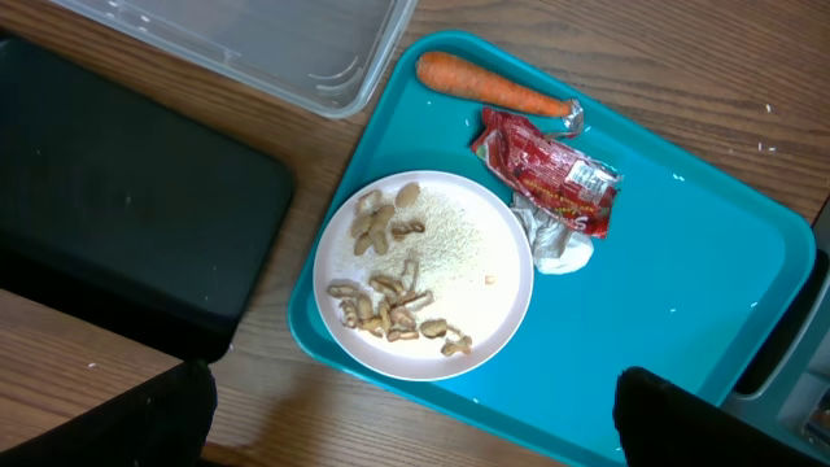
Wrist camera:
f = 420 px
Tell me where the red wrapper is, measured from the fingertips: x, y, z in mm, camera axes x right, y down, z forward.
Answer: 122, -80, 258
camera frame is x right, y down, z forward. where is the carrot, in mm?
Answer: 26, -120, 318
